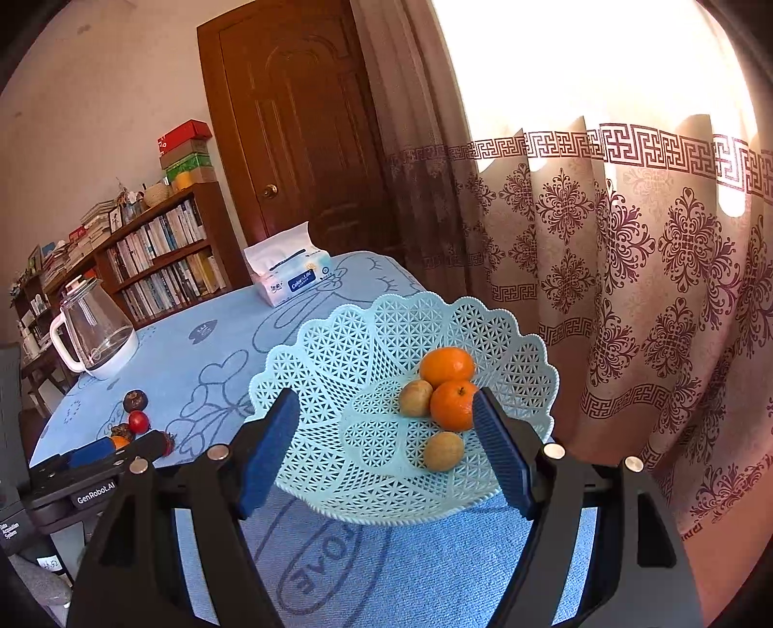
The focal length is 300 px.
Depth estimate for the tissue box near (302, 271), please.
47.4 cm.
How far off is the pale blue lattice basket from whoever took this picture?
19.7 cm.
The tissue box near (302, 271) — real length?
13.1 cm.
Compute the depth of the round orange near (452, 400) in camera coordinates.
19.3 cm.
